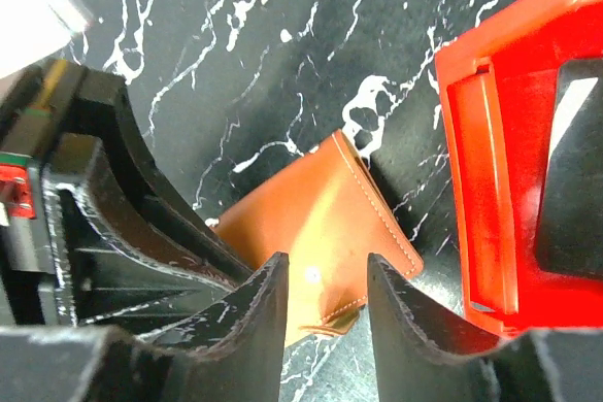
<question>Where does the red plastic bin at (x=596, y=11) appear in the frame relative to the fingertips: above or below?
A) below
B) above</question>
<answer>B)</answer>
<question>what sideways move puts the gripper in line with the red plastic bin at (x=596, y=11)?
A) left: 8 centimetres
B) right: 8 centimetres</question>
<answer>B)</answer>
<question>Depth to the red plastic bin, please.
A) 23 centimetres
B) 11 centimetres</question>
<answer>B)</answer>
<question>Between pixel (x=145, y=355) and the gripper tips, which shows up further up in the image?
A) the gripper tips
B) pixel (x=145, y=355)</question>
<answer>A)</answer>
